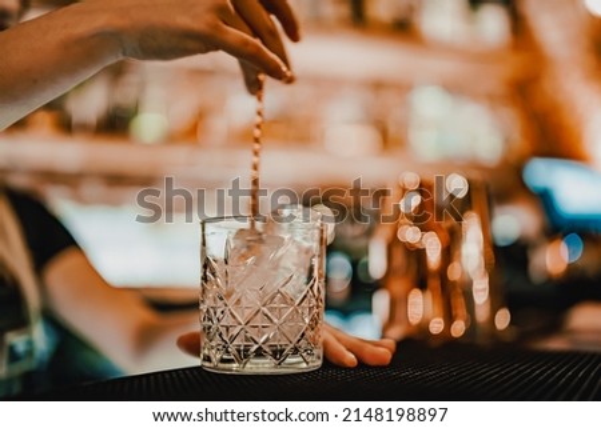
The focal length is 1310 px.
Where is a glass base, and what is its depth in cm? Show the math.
Location: (262, 366)
Endpoints: (202, 367), (321, 366)
Apparent size = sqrt((321 - 202)^2 + (367 - 366)^2) = 119 px
Actual size ≈ 8.2 cm
Depth = focal length * actual size / apparent size = 1310 * 8.2 / 119 = 90.3 cm
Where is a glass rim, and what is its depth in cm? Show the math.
Location: (263, 219)
Endpoints: (199, 220), (322, 219)
Apparent size = sqrt((322 - 199)^2 + (220 - 219)^2) = 123 px
Actual size ≈ 9.0 cm
Depth = focal length * actual size / apparent size = 1310 * 9.0 / 123 = 95.9 cm
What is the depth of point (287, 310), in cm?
91.7
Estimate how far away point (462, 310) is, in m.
1.34
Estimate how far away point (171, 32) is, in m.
0.96
